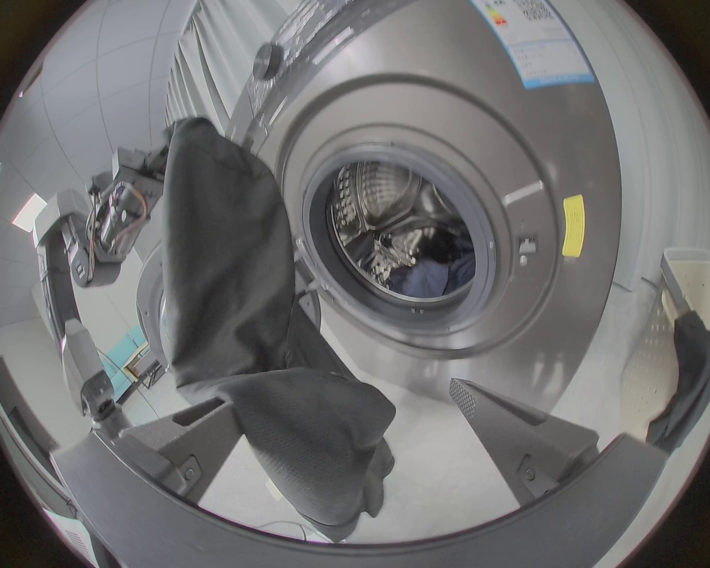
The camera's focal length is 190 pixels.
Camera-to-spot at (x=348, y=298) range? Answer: That's 41.2 cm.
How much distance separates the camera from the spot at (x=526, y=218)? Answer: 13.7 cm.
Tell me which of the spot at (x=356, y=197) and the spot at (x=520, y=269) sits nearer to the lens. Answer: the spot at (x=520, y=269)
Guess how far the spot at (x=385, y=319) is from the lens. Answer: I'd say 38.2 cm.
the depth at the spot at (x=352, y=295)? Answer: The spot at (x=352, y=295) sits about 41.1 cm away.
